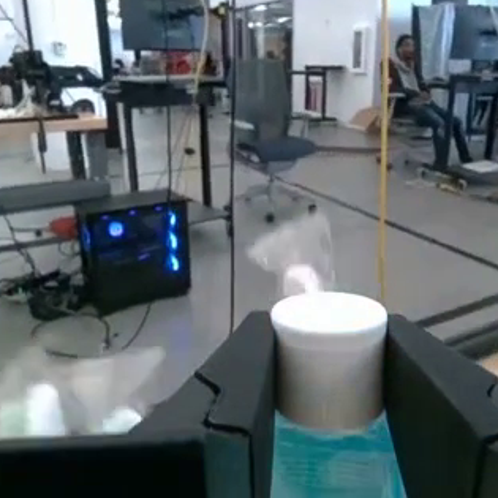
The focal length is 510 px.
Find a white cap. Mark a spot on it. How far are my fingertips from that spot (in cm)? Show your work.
Where the fingertips would meet: pixel (331, 333), depth ≈ 11.0 cm
White cap: pixel (331, 324), depth ≈ 9.2 cm
Forward = object depth - fingertip depth = 9.2 - 11.0 = -1.8 cm
Right of the fingertips ≈ -0.2 cm
Down from the fingertips ≈ -0.5 cm
Distance = √(forward² + right² + down²) = √((-1.8)² + (-0.2)² + (-0.5)²) = 1.9 cm
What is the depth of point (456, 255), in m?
3.002
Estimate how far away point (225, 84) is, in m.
3.048
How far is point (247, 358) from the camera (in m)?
0.083
